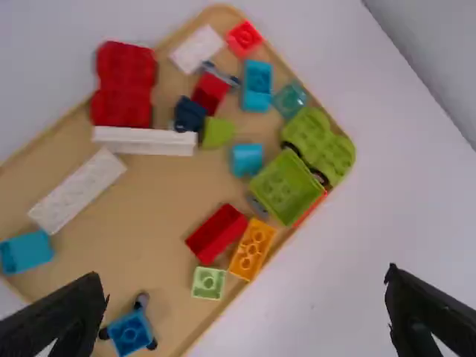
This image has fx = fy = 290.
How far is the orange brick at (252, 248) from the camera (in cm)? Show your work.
True span: about 6.5 cm
Edges: (239, 277), (265, 223)
Span in pixels = sqrt((265 - 239)^2 + (277 - 223)^2) = 60 px
Distance from the camera = focal length * true span / span in pixels = 290 * 6.5 / 60 = 31.4 cm
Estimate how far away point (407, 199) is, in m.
0.41
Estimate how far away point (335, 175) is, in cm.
35.2
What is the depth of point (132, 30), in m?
0.34
